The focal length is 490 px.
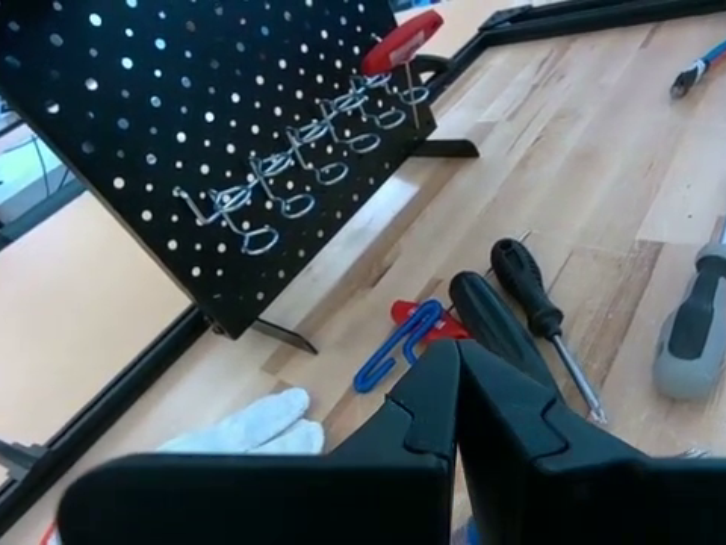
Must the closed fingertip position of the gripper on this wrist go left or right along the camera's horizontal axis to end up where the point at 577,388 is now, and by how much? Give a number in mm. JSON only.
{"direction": "right", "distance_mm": 100}

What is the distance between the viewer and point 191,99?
344 mm

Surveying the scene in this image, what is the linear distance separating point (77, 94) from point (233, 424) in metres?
0.226

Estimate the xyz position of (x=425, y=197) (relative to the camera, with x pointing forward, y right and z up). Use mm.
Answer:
(485, 64, 74)

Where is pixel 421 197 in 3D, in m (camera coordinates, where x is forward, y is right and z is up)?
(0.489, 0.059, 0.075)

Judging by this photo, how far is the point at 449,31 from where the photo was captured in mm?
841

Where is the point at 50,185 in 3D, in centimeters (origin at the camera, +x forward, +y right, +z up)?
(245.7, -146.9, 41.1)

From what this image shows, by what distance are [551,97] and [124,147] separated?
1.439 feet

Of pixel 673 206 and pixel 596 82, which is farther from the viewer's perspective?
pixel 596 82

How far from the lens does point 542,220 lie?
0.385 metres

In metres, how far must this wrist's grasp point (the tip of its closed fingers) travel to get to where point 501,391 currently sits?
0.032

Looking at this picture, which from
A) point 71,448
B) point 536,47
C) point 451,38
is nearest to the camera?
point 71,448

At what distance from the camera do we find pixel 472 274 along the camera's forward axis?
1.099 feet

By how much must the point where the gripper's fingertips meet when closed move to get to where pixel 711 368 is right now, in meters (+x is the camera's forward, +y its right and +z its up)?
(0.115, 0.151, -0.026)

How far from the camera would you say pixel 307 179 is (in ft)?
1.346

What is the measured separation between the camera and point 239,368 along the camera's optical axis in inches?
15.84

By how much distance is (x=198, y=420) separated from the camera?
37.4 cm

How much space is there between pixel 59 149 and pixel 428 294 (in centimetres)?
25.3

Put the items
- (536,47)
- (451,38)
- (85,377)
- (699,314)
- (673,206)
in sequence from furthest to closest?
(451,38)
(536,47)
(85,377)
(673,206)
(699,314)

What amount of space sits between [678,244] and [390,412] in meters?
0.318

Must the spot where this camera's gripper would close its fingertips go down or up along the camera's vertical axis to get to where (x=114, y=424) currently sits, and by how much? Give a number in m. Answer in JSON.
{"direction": "down", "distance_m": 0.103}

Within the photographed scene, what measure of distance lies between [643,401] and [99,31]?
14.60 inches

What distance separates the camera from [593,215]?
1.193 feet

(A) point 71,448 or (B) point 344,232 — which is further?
(B) point 344,232

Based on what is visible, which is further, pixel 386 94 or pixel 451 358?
pixel 386 94

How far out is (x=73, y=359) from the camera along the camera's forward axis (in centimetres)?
51.2

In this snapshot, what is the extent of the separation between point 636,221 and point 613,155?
99 millimetres
